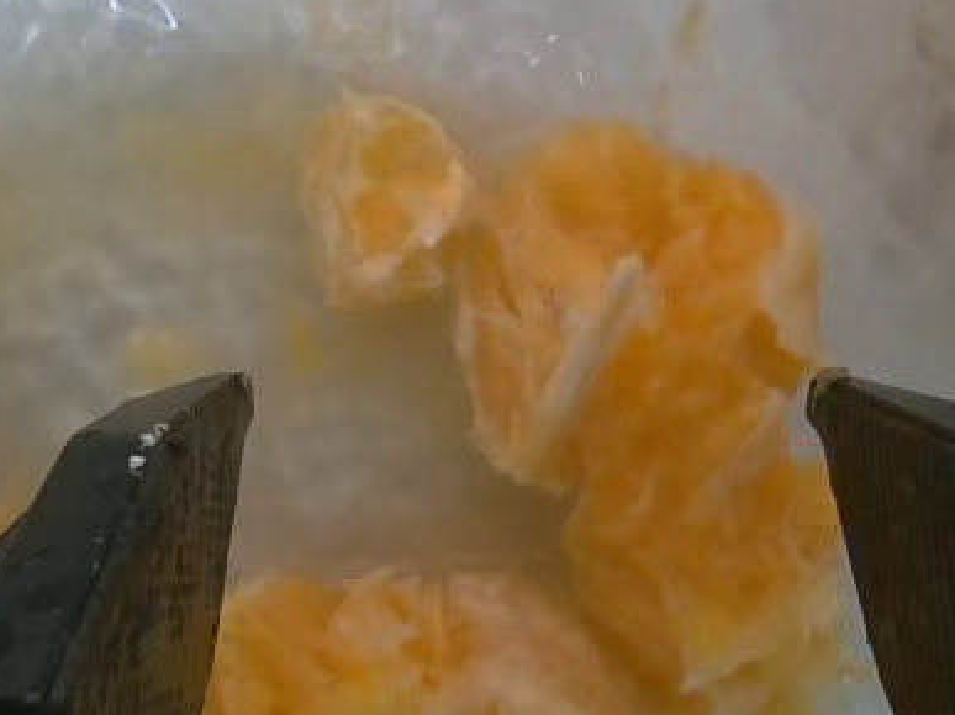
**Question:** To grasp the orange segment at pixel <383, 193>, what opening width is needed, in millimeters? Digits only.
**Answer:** 19

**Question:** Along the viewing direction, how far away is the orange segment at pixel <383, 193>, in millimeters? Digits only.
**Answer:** 113

